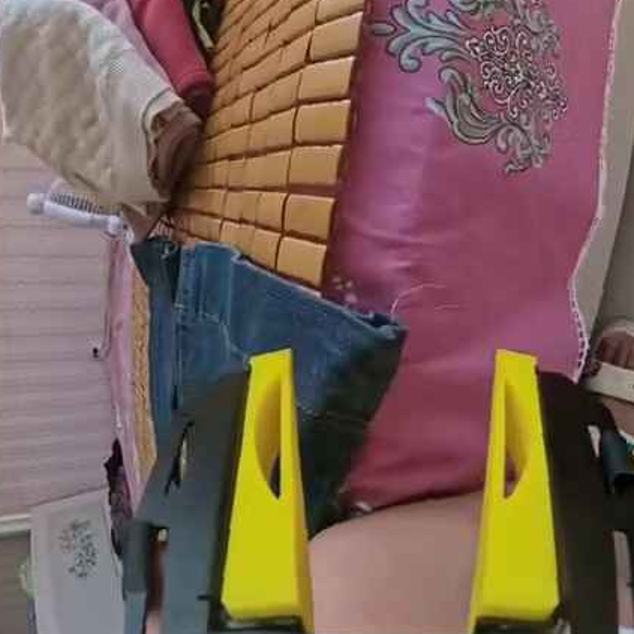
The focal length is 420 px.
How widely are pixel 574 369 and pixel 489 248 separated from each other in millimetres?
146

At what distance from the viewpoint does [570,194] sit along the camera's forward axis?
22.7 centimetres

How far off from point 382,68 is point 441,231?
0.250 feet

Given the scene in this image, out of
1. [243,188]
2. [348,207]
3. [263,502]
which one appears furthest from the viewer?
[243,188]

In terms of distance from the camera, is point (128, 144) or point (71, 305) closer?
point (128, 144)

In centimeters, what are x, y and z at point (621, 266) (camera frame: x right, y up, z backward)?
(36.7, 7.0, -42.5)

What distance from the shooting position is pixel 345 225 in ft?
0.580

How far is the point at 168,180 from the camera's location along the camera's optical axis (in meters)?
0.378

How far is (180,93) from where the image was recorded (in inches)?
12.11

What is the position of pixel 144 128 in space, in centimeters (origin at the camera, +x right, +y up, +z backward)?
(-13.9, 14.8, -30.7)

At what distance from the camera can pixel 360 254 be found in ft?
0.592

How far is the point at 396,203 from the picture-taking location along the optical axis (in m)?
0.174

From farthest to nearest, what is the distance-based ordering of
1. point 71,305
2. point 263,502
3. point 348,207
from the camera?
point 71,305 > point 348,207 > point 263,502

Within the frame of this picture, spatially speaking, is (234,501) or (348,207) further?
(348,207)

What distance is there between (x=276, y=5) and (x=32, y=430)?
6.452 ft

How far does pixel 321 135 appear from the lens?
0.570ft

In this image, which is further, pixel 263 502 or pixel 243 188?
pixel 243 188

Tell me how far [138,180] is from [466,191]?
11.78 inches

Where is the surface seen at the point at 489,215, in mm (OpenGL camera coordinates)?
(84, 52, -195)

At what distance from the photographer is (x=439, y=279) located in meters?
0.189

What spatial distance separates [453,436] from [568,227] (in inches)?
6.12

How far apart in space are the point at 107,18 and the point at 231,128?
0.178 meters

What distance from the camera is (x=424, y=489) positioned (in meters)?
0.216
